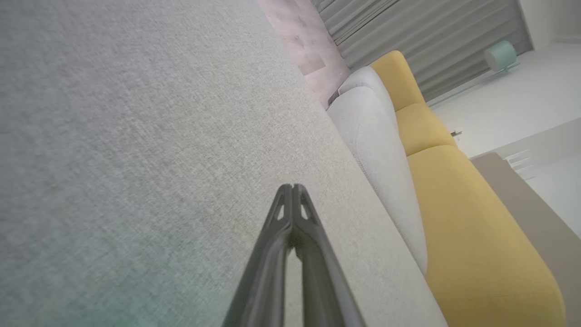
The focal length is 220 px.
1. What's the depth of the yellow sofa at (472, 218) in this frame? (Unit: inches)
Around 34.6in.
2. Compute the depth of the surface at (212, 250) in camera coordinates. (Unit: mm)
Looks like 124mm.
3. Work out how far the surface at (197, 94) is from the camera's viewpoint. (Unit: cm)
15.4cm.
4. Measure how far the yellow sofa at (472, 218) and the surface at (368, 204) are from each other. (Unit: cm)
Approximately 83.5cm.
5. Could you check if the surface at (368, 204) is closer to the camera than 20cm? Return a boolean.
False
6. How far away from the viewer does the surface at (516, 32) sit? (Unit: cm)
Its depth is about 246.3cm.
